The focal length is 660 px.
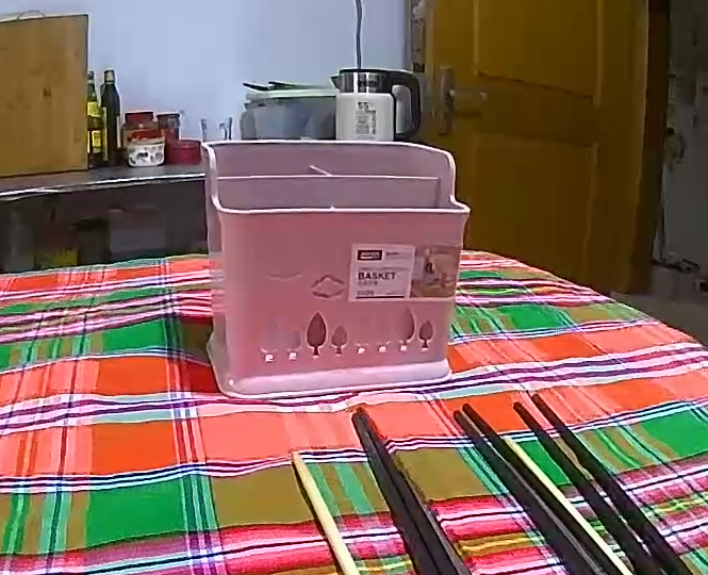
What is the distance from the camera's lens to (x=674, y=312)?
10.376 feet

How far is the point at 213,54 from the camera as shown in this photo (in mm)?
1767

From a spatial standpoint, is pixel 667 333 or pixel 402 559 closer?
pixel 402 559

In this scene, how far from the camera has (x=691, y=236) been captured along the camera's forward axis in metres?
3.701

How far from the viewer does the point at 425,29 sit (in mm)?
1718

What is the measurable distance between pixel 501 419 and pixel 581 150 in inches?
72.89

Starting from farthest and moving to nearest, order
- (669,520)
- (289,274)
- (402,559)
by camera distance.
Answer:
1. (289,274)
2. (669,520)
3. (402,559)

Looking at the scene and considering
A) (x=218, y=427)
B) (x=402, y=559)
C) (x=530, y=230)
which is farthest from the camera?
(x=530, y=230)

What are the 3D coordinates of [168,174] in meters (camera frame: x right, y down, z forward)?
(-0.404, -0.265, 1.419)

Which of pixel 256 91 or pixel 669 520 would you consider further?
pixel 256 91

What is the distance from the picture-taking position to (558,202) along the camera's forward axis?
6.611 ft

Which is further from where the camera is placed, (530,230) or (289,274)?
(530,230)

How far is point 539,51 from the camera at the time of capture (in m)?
1.829

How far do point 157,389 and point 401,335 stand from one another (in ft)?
0.491

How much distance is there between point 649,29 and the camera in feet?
10.255

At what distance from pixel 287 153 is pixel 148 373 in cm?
17.0

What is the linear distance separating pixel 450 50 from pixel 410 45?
1.206 ft

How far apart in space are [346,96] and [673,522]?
140.1 cm

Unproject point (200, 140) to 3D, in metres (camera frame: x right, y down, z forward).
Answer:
(-0.422, -0.432, 1.808)

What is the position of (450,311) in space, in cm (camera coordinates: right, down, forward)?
(6.0, 1.4, 40.4)

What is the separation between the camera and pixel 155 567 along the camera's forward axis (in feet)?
0.728

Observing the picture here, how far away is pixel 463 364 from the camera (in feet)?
1.427

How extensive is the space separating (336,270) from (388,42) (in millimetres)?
1815
